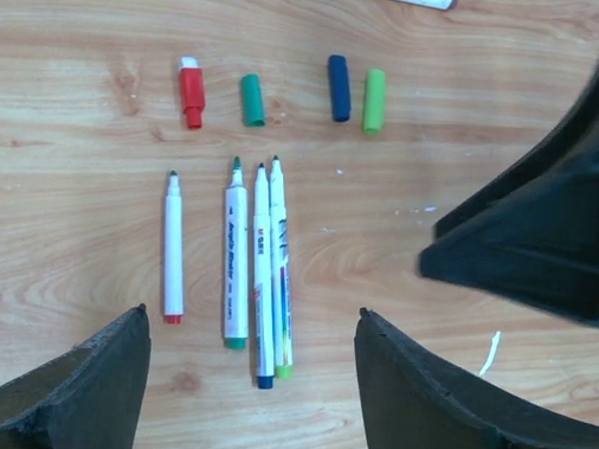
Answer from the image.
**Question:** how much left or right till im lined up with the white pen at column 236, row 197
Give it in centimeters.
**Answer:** 1.2 cm to the left.

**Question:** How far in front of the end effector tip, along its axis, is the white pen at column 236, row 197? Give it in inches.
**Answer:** 5.3 in.

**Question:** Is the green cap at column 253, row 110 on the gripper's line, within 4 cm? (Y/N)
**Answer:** N.

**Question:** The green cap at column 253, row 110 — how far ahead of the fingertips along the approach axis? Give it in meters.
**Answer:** 0.183 m.

